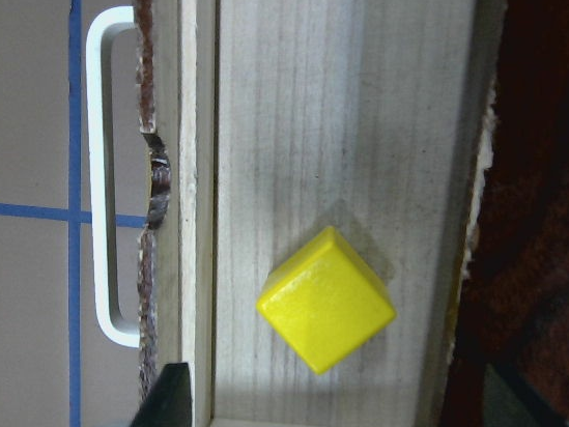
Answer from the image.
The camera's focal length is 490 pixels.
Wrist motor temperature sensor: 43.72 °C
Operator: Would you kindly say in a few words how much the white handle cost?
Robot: Sorry, the photo can't show that.
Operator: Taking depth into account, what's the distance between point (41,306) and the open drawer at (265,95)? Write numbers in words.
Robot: two hundred ninety-nine millimetres
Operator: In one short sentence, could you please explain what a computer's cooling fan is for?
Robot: It moves air over hot parts to stop them from overheating.
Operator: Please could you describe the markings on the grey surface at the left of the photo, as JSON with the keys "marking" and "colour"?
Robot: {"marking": "crossing straight lines", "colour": "blue"}
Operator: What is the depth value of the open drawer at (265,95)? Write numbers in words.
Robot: two hundred fifty-seven millimetres
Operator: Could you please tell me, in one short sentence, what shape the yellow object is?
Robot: It is a block with flat, square-looking faces and slightly rounded corners.
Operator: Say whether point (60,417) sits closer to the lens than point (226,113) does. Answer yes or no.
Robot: no
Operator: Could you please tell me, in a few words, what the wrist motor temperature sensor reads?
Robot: 43.72 °C
